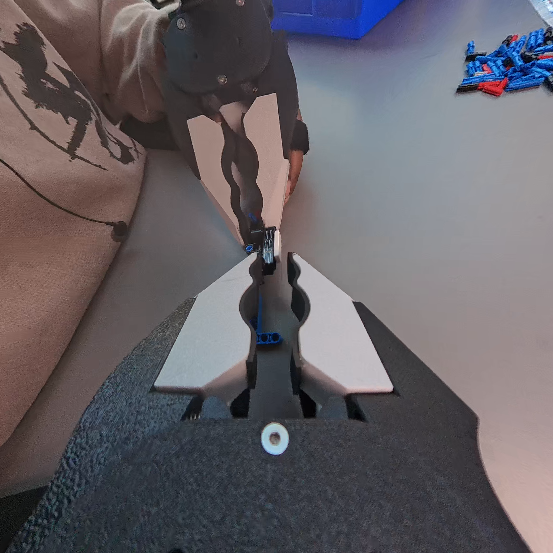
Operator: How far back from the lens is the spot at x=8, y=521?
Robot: about 0.14 meters
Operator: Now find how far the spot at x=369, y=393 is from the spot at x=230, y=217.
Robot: about 0.15 meters
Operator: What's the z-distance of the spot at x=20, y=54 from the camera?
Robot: about 0.19 meters
